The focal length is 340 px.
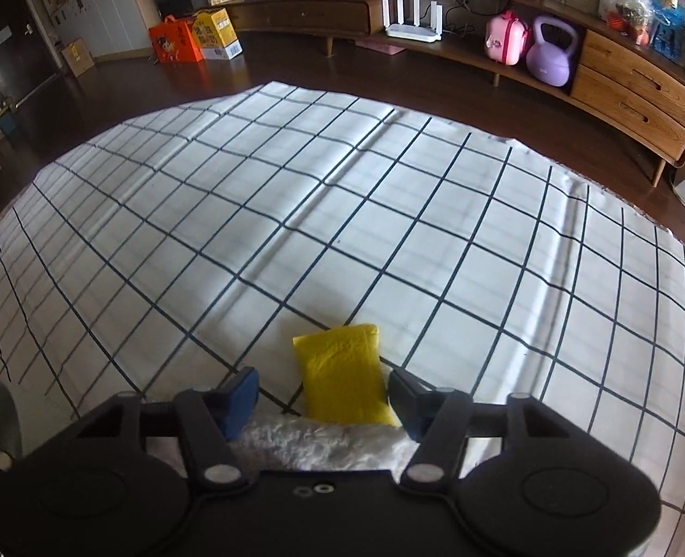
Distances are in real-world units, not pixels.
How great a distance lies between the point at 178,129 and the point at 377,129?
0.21 metres

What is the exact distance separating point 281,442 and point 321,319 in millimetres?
82

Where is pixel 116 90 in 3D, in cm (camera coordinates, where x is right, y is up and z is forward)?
(-155.0, 134.7, 175.5)

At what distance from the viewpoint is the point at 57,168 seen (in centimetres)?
33.7

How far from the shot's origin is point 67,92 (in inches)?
87.24

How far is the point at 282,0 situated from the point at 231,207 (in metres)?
1.64

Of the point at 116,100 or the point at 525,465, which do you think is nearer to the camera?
the point at 525,465

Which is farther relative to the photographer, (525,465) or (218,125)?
(218,125)

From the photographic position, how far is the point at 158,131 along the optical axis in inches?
12.88

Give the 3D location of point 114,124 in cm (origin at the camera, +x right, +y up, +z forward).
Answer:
(-123.2, 86.6, 144.5)

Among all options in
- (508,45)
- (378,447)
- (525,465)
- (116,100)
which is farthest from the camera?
(116,100)

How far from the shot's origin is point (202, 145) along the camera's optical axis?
294 mm

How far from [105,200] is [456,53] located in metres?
1.37

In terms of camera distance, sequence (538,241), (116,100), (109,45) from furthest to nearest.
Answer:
1. (109,45)
2. (116,100)
3. (538,241)

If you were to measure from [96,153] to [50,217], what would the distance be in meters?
0.10

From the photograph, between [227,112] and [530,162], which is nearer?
[530,162]

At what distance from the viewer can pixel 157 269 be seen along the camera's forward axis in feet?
0.72

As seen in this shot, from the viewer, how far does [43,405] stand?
0.17 metres

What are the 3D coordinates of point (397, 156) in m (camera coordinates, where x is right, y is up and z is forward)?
(0.044, 0.095, 0.257)

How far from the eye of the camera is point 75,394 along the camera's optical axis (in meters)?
0.17

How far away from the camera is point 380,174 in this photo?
0.25 m

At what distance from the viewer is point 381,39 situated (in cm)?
122.0

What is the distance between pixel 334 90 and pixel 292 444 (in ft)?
4.69
